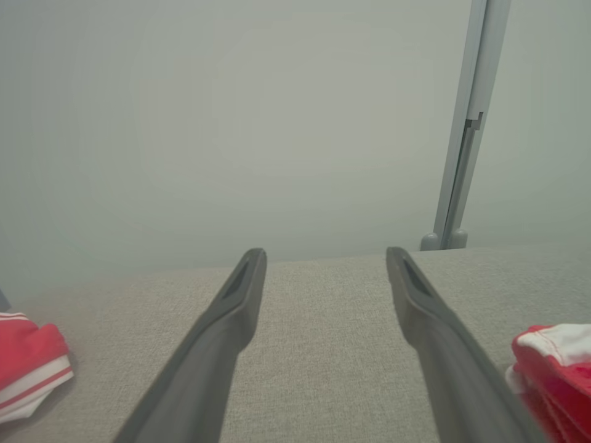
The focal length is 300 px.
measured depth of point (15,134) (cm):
55
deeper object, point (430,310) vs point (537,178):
point (537,178)
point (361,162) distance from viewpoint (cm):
60
